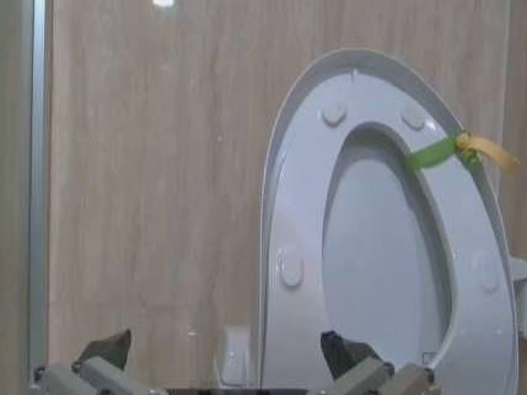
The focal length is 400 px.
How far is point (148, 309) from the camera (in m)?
0.86
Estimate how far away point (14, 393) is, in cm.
77.5
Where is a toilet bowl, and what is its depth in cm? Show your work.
Location: (383, 253)
Edges: (261, 263), (512, 290)
Size in pixels = sqrt((512 - 261)^2 + (290 - 263)^2) = 252 px
True size: about 37.7 cm
Distance from the camera = focal length * true size / size in pixels = 400 * 37.7 / 252 = 59.8 cm
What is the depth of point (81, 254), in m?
0.84
